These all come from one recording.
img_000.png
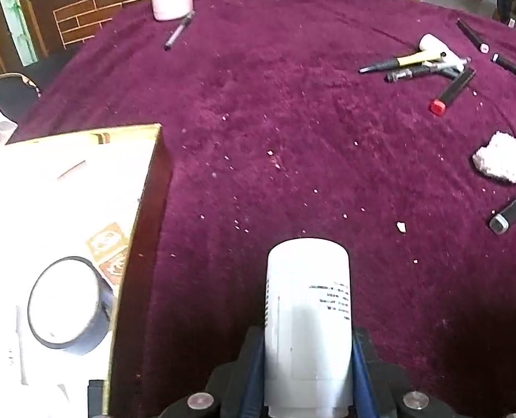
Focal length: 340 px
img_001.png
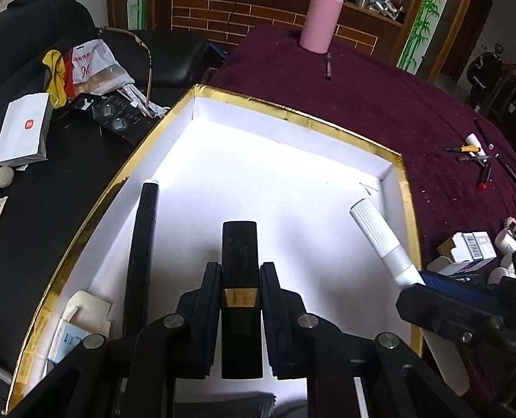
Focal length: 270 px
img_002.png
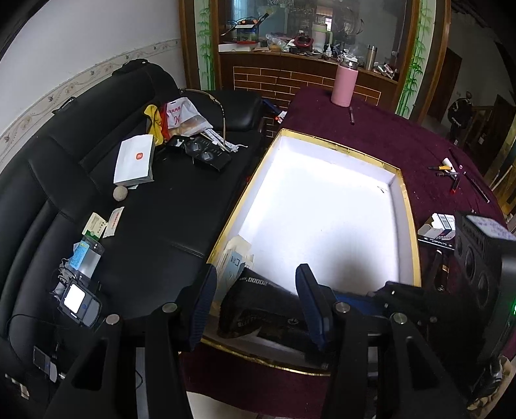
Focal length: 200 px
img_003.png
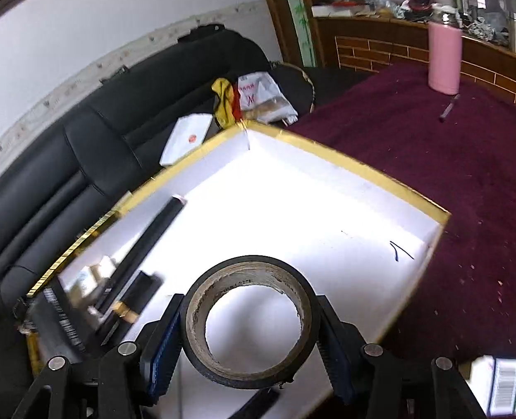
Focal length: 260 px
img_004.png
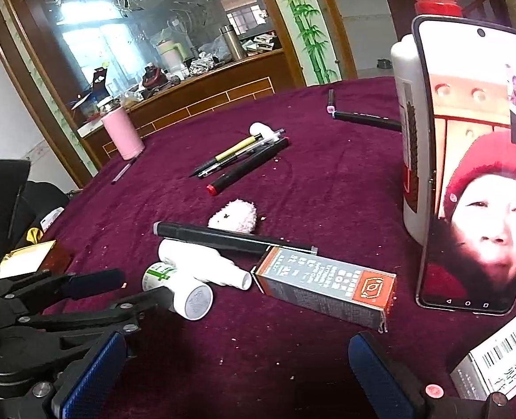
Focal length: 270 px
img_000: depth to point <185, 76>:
14 in.
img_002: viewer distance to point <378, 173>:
12 in.
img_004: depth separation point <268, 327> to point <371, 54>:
139 in.
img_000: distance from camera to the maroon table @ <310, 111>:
11 in.
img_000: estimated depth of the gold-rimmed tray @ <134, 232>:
7 in.
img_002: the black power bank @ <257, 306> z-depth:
6 in.
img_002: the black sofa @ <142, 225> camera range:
26 in.
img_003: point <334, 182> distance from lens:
9 in.
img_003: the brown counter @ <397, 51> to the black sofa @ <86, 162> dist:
53 in.
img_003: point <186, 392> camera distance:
5 in.
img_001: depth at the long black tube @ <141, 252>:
6 in.
